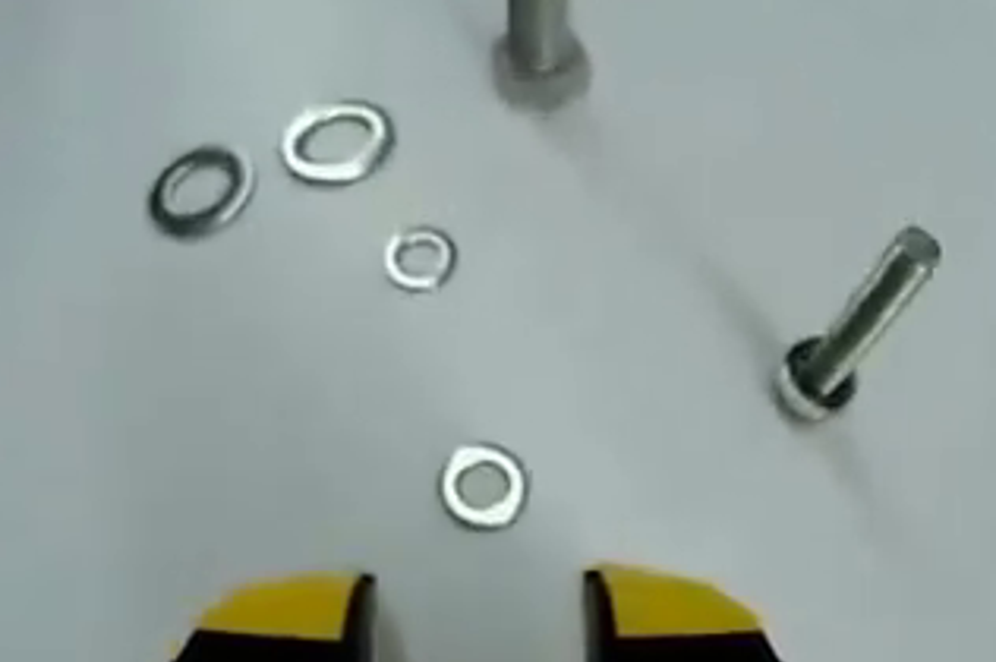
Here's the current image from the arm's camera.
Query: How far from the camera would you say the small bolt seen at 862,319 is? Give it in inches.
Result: around 4.3 inches
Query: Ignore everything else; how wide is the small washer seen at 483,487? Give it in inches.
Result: around 0.7 inches
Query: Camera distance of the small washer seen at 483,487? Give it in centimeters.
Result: around 13.6 centimeters
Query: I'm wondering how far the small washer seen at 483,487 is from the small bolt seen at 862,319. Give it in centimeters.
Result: around 8.4 centimeters
